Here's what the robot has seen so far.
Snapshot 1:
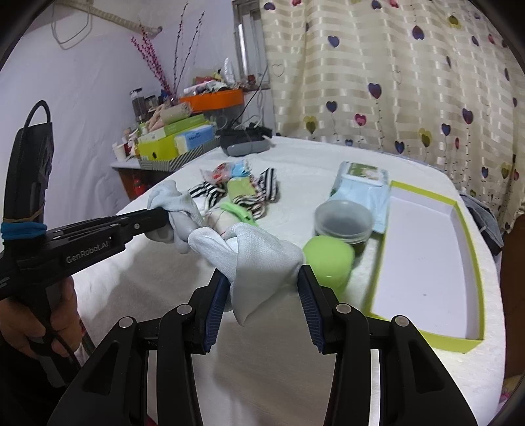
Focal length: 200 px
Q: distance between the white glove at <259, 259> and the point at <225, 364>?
Approx. 12.6 centimeters
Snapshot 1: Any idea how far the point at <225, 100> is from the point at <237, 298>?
Approx. 87.1 centimeters
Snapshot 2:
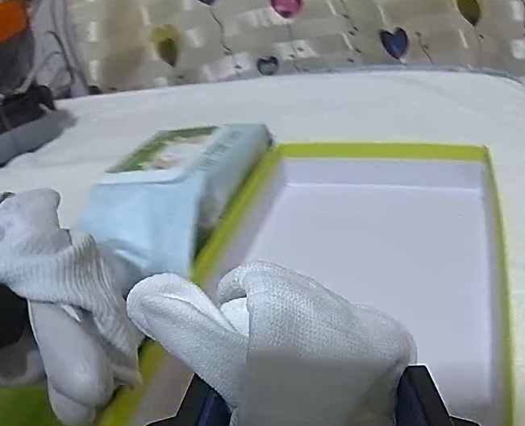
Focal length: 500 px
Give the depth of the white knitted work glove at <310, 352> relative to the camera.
Approx. 10.0 centimeters
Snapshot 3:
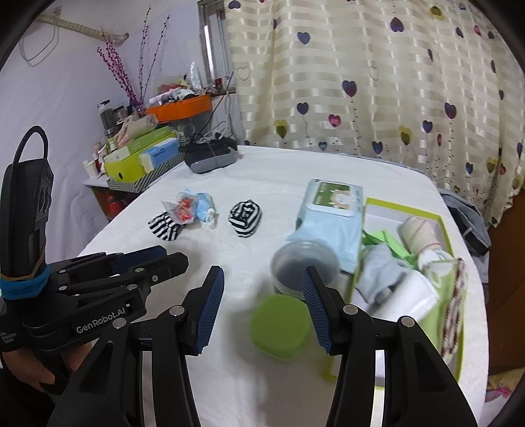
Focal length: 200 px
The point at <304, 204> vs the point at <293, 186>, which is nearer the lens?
The point at <304, 204>
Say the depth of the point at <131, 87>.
Approx. 72.7 centimeters
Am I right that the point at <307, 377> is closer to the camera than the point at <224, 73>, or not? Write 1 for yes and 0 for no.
1
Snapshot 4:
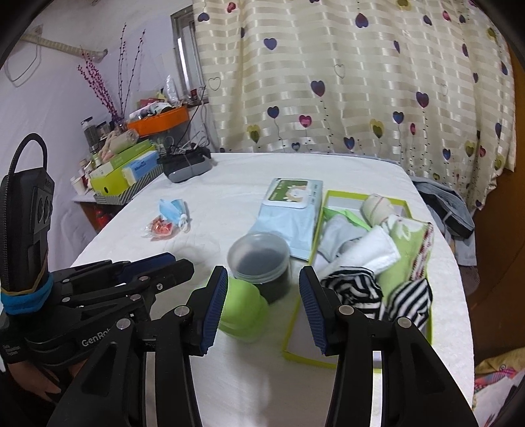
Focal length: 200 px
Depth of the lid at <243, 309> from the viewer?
Approx. 16.6 centimeters
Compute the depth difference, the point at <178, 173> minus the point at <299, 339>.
Approx. 35.2 centimeters
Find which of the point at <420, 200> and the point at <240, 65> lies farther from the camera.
The point at <240, 65>
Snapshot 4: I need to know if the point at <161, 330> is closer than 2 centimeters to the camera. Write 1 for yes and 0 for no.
0
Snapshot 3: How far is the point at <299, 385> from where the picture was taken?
Approx. 14.3 centimeters
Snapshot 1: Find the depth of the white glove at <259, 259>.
Approx. 10.2 centimeters
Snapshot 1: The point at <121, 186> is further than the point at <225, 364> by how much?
Approx. 85.7 centimeters
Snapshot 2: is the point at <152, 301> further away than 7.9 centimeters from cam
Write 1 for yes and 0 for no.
1
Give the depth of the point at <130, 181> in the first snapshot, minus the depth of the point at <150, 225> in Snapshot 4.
65.0 centimeters
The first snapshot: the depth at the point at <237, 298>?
Approx. 9.8 centimeters
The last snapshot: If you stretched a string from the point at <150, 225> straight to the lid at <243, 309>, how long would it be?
Approx. 28.9 centimeters
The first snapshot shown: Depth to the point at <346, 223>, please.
Approx. 20.3 centimeters
